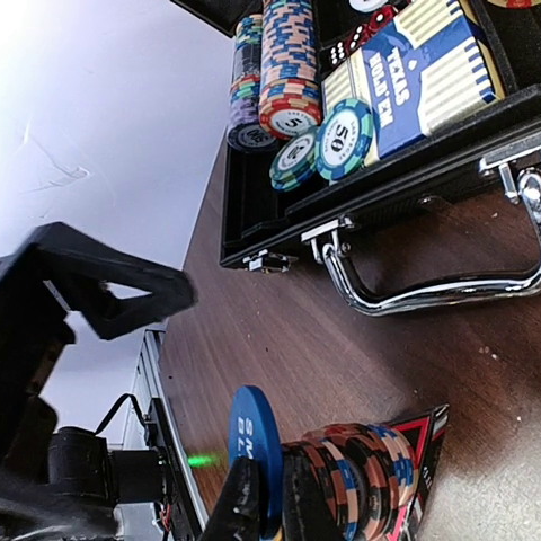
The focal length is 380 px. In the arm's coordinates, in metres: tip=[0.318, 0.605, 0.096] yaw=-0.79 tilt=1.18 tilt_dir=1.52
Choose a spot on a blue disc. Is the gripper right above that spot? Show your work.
Blue disc: pixel (254, 438)
Spot straight below the gripper: (426, 442)
Error right in the picture ~ -0.001 m
Error up in the picture ~ 0.009 m
Picture right, in the arm's axes = (cos(yaw), sin(yaw)) = (cos(-0.79), sin(-0.79)) = (0.704, -0.710)
Picture up, in the arm's axes = (-sin(yaw), cos(yaw)) = (0.710, 0.704)
Move = error right * picture right + error up * picture up = -0.001 * (0.704, -0.710) + 0.009 * (0.710, 0.704) = (0.006, 0.007) m
Target = tip + move = (0.318, 0.605) + (0.006, 0.007) = (0.324, 0.612) m
Distance to move = sqrt(0.006**2 + 0.007**2) = 0.009 m
Lined up (within 0.02 m)? 0.009 < 0.02, so yes
